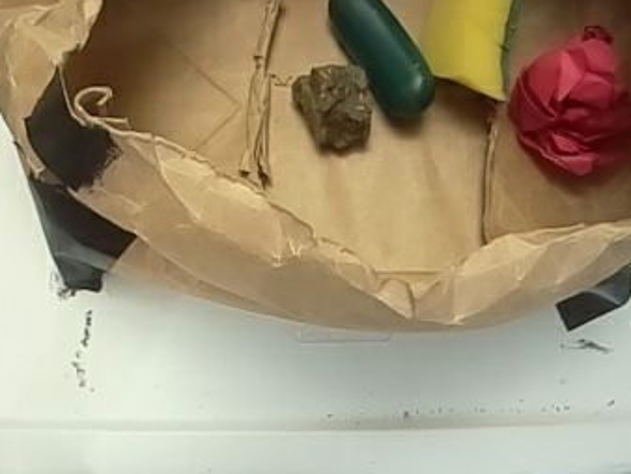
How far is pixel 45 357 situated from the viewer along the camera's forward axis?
0.276 m

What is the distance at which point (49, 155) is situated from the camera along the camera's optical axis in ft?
0.563

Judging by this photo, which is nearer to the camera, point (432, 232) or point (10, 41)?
point (10, 41)

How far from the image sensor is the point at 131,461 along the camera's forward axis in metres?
0.268

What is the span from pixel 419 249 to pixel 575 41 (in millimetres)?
109

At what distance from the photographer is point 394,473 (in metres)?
0.277

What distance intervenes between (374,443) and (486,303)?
128 millimetres

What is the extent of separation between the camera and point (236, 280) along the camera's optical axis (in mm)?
183

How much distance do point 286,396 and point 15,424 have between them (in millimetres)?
129

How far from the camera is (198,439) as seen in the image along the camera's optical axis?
27.3cm

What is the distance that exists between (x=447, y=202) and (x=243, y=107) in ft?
0.347

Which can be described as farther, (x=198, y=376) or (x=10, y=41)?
(x=198, y=376)

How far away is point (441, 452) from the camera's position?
0.280 m

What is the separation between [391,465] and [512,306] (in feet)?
0.429

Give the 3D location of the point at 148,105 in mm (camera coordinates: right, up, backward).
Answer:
(-80, 65, -302)

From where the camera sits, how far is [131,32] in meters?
0.309

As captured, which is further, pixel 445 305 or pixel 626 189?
pixel 626 189

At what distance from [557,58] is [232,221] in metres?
0.178

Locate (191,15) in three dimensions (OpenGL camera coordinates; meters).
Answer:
(-0.061, 0.109, -0.311)

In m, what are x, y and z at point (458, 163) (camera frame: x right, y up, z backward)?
(0.067, 0.035, -0.305)

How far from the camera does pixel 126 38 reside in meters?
0.309
